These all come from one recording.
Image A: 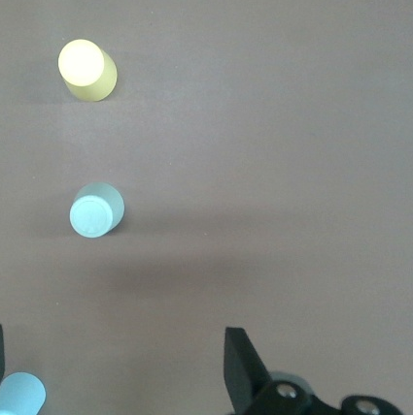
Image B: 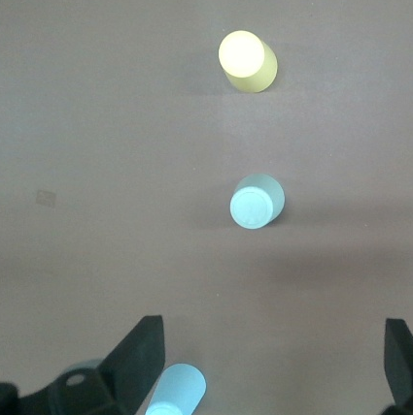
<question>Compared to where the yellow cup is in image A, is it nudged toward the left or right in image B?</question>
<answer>right</answer>
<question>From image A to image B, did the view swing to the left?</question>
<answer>yes</answer>
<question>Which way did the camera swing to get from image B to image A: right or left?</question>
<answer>right</answer>
